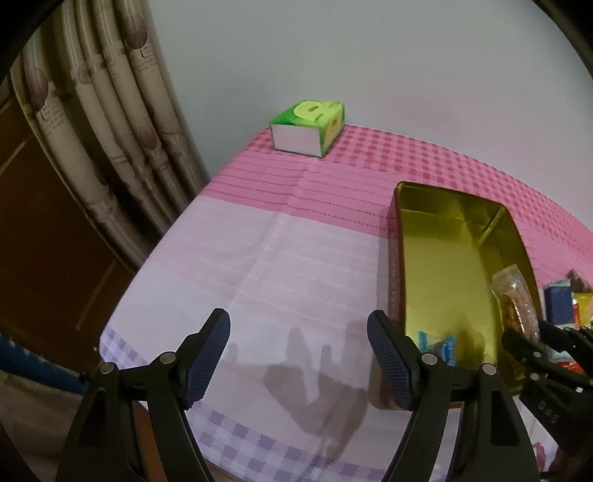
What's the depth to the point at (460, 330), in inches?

7.1 in

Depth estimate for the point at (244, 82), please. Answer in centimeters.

43.6 cm

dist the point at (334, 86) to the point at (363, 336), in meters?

0.459 m

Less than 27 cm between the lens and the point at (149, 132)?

Nope

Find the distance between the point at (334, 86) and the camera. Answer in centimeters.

38.0 cm

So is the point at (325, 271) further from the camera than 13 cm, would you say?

Yep

